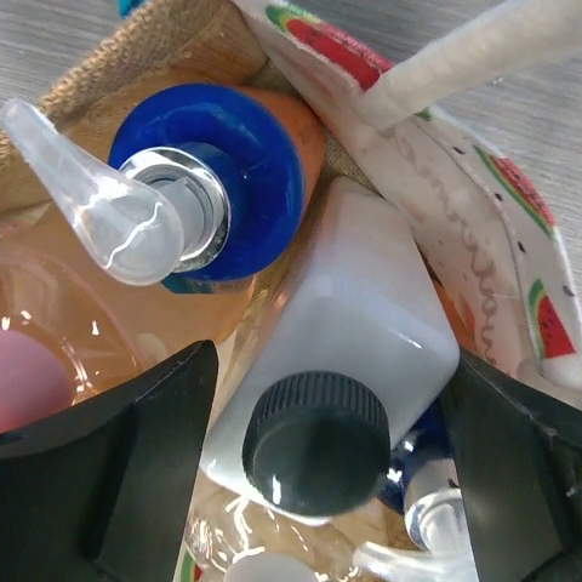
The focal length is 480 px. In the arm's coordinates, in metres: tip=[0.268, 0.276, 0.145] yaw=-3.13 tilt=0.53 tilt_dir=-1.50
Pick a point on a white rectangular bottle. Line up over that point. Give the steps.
White rectangular bottle: at (354, 312)
Going straight down, the gripper lands at: (326, 353)
Offset right in the picture ~ 0.008 m
Offset up in the picture ~ 0.025 m
Picture right, in the arm's axes = (cos(yaw), sin(yaw)) = (cos(-3.13), sin(-3.13)) = (-1.000, -0.012)
Picture up, in the arm's axes = (-sin(yaw), cos(yaw)) = (0.012, -1.000)
Move = offset right * picture right + offset up * picture up = 0.008 * (-1.000, -0.012) + 0.025 * (0.012, -1.000) = (-0.008, -0.025) m
New position = tip + move = (0.268, 0.276) + (-0.008, -0.025) = (0.260, 0.251) m
Length of the move = sqrt((-0.008)**2 + (-0.025)**2) = 0.026 m
Lined up before moving (within 0.02 m)? 0.026 >= 0.02, so no
